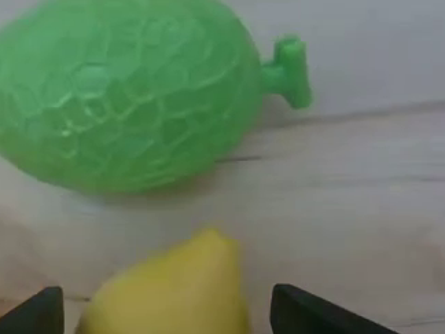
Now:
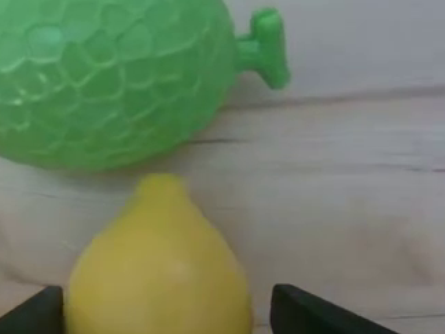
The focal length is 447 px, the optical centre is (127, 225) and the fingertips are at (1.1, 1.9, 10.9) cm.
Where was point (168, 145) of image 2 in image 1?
[200, 166]
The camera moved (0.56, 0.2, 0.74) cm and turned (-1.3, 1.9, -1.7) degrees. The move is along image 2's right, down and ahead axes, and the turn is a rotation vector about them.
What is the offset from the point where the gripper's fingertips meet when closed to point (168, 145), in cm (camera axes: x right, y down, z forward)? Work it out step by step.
Match in image 1: (200, 166)
Lens distortion: small
With the camera's turn undone = (200, 166) rotated by (1.3, -1.9, 1.7) degrees = (187, 158)
Shift in x = 187 - 168 = 19 px
Pixels from centre = 187 - 127 = 60 px
Depth = (focal length × move right - pixels from centre × move ahead) / shift = (447 × 0.56 - 60 × 0.74) / 19 = (250.32 - 44.4) / 19 = 205.92 / 19 = 10.8 cm
Right of the camera = (x - centre x) × depth / focal length = (168 - 127) × 10.8 / 447 = 1.0 cm
Down from the camera = (y - centre y) × depth / focal length = (145 - 225) × 10.8 / 447 = -1.9 cm
Offset = (right, down, depth) - fingertips = (1.0, -1.9, 10.8) - (1.1, 1.9, 10.9) = (-0.1, -3.8, -0.1) cm
Between the fingers? no
